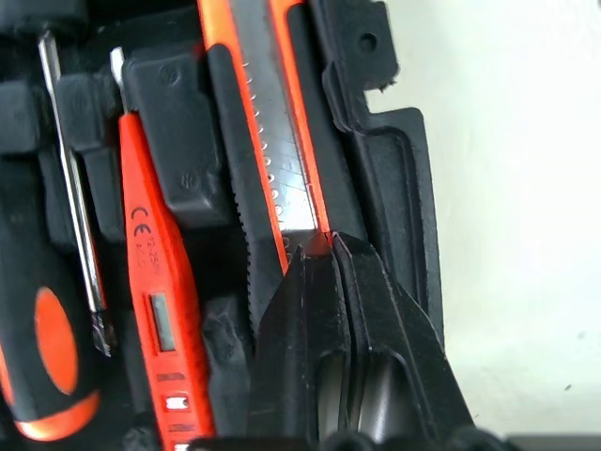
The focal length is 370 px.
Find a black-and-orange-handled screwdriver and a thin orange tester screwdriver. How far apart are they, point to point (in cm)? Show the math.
Black-and-orange-handled screwdriver: at (42, 375), depth ≈ 9.6 cm
Thin orange tester screwdriver: at (155, 301), depth ≈ 9.6 cm
Offset in the image plane ≈ 3.6 cm
Depth offset = 9.6 - 9.6 = 0.0 cm
Total distance = √(offset in the image plane² + depth offset²) = √(3.6² + 0.0²) = 3.6 cm
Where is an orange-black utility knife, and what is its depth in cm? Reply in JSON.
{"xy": [272, 160], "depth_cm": 9.8}
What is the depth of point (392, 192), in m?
0.10
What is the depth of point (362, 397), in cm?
6.3
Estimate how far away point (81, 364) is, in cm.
10.3
